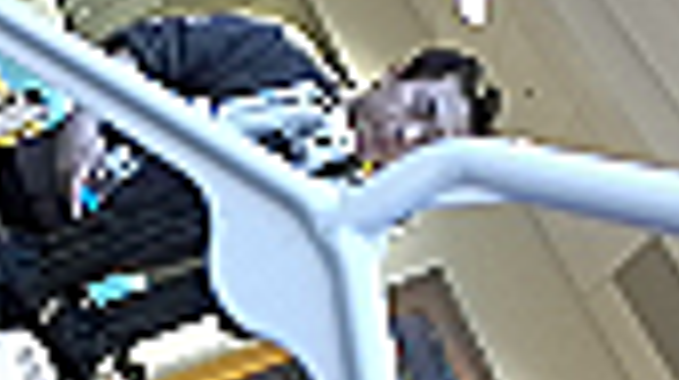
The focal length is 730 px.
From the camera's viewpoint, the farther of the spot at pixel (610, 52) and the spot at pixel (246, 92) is the spot at pixel (610, 52).
